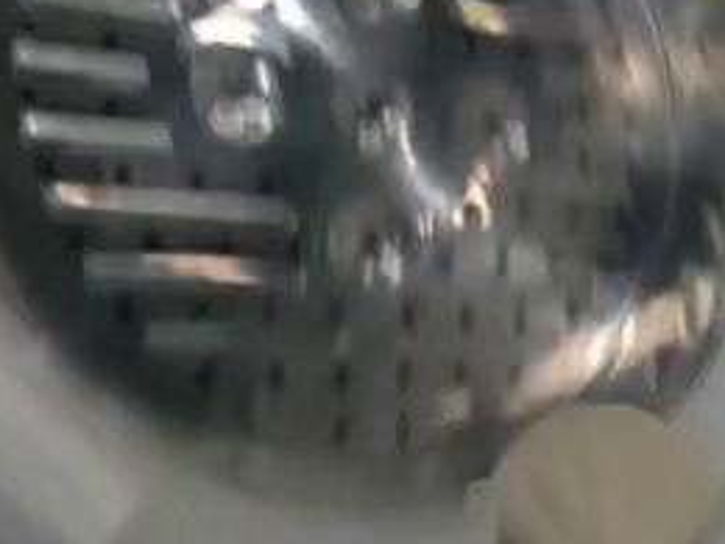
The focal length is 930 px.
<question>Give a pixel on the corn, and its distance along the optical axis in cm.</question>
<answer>corn not visible</answer>
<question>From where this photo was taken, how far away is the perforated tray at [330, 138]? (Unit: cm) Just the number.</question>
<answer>37.4</answer>
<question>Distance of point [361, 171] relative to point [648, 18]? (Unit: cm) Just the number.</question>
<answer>14.0</answer>
